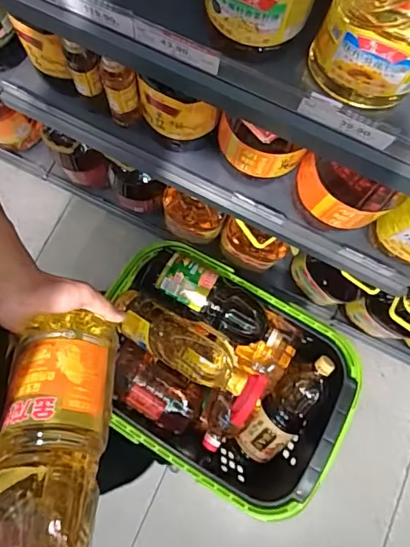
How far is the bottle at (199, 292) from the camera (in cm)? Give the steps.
Edges: (160, 266), (269, 335)
Real span ~ 25.4 cm
Span in pixels = sqrt((269 - 160)**2 + (335 - 266)**2) = 129 px
Focal length ~ 460 px
Depth = focal length * real span / span in pixels = 460 * 25.4 / 129 = 90.6 cm
